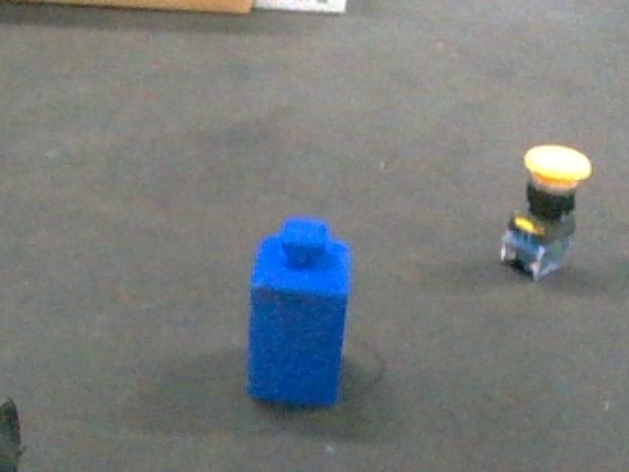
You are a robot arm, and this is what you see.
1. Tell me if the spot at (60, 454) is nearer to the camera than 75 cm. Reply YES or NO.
YES.
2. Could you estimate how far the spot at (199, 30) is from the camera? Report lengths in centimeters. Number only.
105.6
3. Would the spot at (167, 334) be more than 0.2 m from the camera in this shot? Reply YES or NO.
YES.
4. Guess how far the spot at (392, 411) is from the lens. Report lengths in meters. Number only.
0.391
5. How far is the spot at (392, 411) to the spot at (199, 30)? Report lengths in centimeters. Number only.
78.9
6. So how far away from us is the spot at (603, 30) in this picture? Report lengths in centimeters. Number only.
119.7
